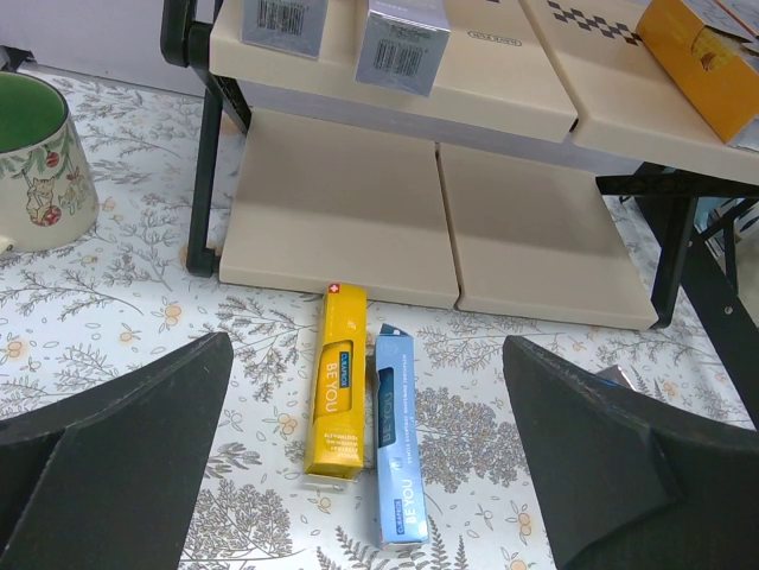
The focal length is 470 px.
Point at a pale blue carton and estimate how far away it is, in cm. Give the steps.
Pixel: (399, 468)
Opposite edges: (392, 326), (404, 546)
Size in pixels = √((404 - 392)² + (546 - 326)²) = 220 px
True size ≈ 16.7 cm
Distance from the camera = focal length · true size / size in pixels = 470 · 16.7 / 220 = 35.7 cm
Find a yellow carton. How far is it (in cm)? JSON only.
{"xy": [336, 430], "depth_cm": 34.4}
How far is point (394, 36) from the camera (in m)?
0.233
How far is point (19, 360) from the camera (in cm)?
35.3
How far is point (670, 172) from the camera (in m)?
0.511
